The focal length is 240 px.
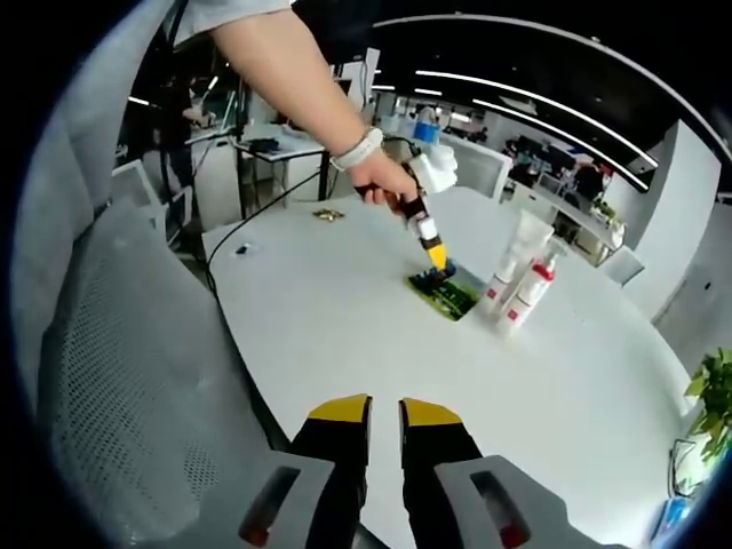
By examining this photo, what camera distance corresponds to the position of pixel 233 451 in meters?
0.162

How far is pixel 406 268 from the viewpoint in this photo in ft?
1.479

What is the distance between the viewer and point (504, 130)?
4217 mm

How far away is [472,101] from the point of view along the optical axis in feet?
13.372

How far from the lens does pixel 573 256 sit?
768 millimetres

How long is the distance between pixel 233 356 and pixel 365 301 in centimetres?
20.8

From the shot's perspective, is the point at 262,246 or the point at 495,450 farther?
the point at 262,246

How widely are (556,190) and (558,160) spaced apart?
90.8cm

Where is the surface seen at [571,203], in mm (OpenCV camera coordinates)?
(2852, -1260, 2645)

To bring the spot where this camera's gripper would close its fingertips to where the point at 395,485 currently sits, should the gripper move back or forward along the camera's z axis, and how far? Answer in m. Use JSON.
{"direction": "forward", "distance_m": 0.049}

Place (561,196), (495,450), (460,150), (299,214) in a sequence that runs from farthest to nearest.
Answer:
(561,196) → (460,150) → (299,214) → (495,450)

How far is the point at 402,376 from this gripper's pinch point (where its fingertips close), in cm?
15.9

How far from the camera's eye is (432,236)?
0.361 m

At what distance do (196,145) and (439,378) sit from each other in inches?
74.41

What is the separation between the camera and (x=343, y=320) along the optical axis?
1.076 feet

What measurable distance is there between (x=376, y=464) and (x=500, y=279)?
0.976 ft

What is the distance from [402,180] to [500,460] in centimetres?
32.2

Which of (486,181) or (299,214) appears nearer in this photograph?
(299,214)

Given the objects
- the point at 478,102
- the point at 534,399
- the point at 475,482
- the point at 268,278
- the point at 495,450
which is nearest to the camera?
the point at 475,482

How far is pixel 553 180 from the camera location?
2.958 m

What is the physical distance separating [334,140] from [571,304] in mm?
632

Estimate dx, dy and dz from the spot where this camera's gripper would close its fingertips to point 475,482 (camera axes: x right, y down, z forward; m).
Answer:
(0.016, 0.001, -0.079)

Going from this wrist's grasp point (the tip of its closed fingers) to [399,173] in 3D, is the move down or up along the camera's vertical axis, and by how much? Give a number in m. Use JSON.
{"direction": "up", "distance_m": 0.209}

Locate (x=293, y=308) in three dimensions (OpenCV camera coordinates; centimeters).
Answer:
(-12.5, 3.1, 32.8)

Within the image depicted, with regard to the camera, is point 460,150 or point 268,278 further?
point 460,150

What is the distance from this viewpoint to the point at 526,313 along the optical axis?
316 millimetres

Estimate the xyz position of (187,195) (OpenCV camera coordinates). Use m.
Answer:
(-1.173, -0.554, 1.027)
